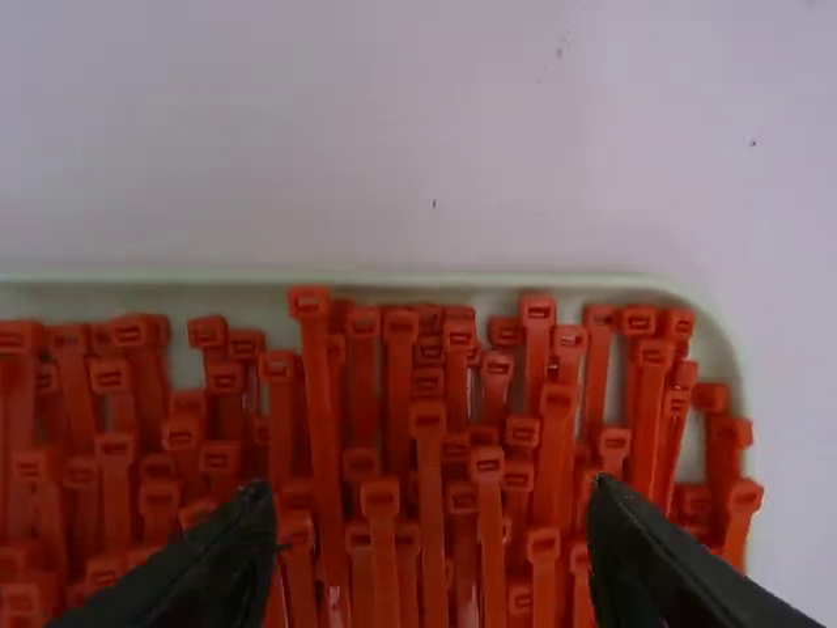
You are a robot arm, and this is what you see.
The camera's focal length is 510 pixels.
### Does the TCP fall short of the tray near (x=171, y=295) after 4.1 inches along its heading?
no

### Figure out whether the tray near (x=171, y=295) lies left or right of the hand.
left

